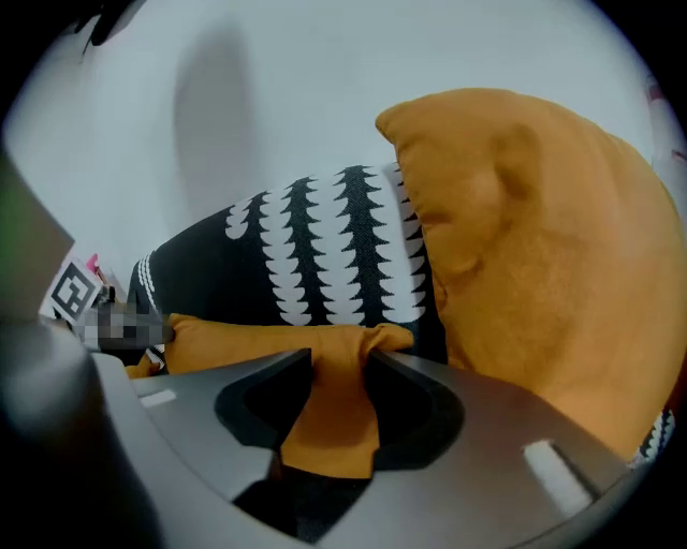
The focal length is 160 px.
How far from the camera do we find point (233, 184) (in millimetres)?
242

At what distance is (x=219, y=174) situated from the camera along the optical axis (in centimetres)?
23.6

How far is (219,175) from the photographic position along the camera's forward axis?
23.7 centimetres
